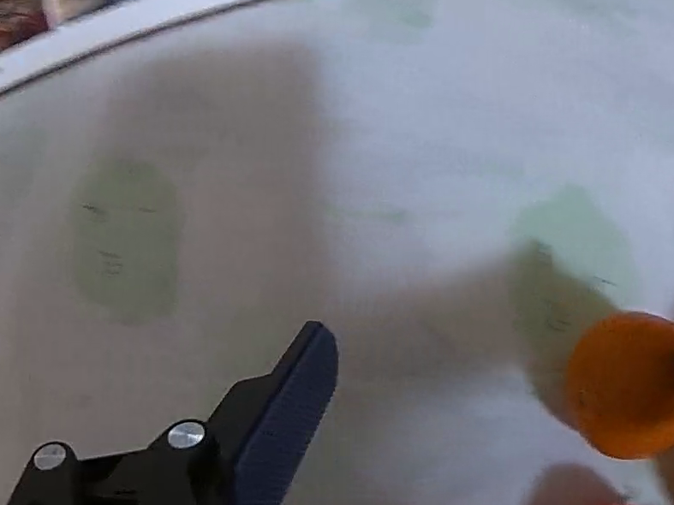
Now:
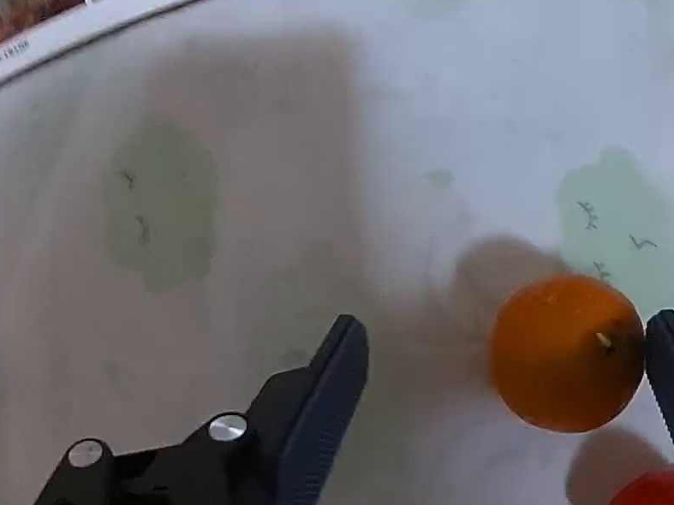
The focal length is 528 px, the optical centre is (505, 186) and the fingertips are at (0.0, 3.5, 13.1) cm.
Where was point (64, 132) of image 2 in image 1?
[34, 160]
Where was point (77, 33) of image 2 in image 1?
[46, 59]
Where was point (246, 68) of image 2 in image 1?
[209, 97]
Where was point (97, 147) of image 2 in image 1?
[66, 177]
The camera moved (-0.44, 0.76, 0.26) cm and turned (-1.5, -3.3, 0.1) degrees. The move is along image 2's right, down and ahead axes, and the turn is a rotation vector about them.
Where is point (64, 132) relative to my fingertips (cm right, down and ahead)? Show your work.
Same point in image 1: (34, 160)
Lens distortion: too large to triangulate
Depth ≈ 16.0 cm
Right of the camera ≈ -18.2 cm
Down from the camera ≈ -2.2 cm
Offset = (right, down, depth) - fingertips = (-18.2, -2.2, 16.0) - (0.0, 3.5, 13.1) = (-18.2, -5.7, 2.9) cm
Would closing now pinch that exact spot? no
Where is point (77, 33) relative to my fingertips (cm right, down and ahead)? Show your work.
Same point in image 1: (46, 59)
Lens distortion: too large to triangulate
Depth ≈ 18.1 cm
Right of the camera ≈ -20.3 cm
Down from the camera ≈ -7.2 cm
Offset = (right, down, depth) - fingertips = (-20.3, -7.2, 18.1) - (0.0, 3.5, 13.1) = (-20.3, -10.7, 5.0) cm
Would closing now pinch that exact spot? no
